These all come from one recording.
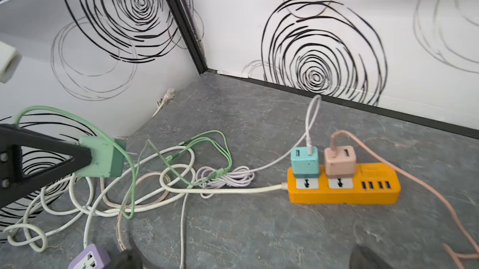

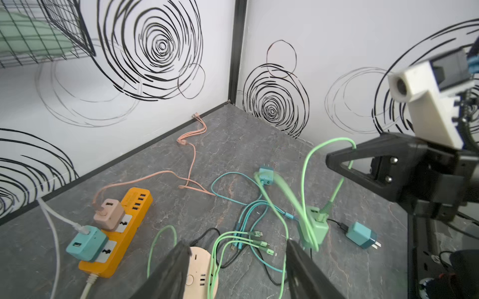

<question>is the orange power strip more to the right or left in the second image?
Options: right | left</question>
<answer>left</answer>
